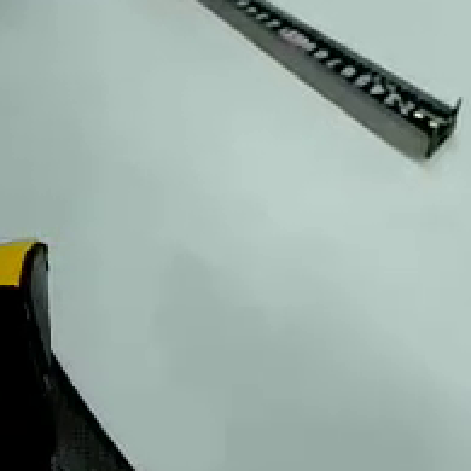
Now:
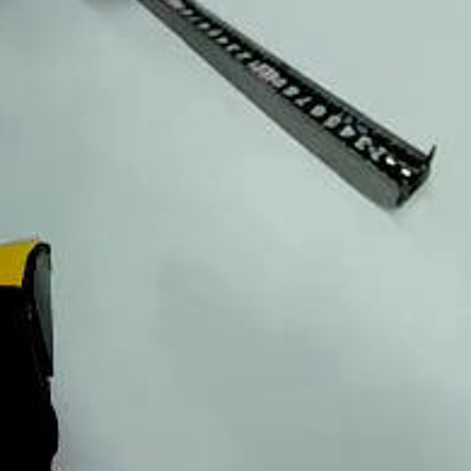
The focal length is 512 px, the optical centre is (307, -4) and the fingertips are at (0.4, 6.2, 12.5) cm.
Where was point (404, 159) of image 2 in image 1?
[432, 112]
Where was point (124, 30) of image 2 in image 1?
[151, 4]
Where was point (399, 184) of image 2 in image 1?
[429, 135]
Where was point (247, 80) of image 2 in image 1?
[277, 46]
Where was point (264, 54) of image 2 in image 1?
[292, 21]
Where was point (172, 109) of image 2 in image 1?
[205, 75]
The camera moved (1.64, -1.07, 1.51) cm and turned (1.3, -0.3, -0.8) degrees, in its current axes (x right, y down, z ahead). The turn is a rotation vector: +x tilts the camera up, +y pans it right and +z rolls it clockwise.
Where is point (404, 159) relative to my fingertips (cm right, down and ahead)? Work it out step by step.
Same point in image 1: (432, 112)
Lens distortion: too large to triangulate
Depth ≈ 21.8 cm
Right of the camera ≈ 4.3 cm
Down from the camera ≈ 7.3 cm
From the fingertips = (right, down, depth) − fingertips = (4.3, 7.3, 21.8) − (0.4, 6.2, 12.5) = (3.9, 1.1, 9.3) cm
Between the fingers? no
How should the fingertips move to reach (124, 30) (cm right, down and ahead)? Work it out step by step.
Same point in image 1: (151, 4)
Lens distortion: too large to triangulate
Depth ≈ 31.0 cm
Right of the camera ≈ -11.6 cm
Down from the camera ≈ 2.1 cm
From the fingertips = (right, down, depth) − fingertips = (-11.6, 2.1, 31.0) − (0.4, 6.2, 12.5) = (-12.0, -4.1, 18.5) cm
Between the fingers? no
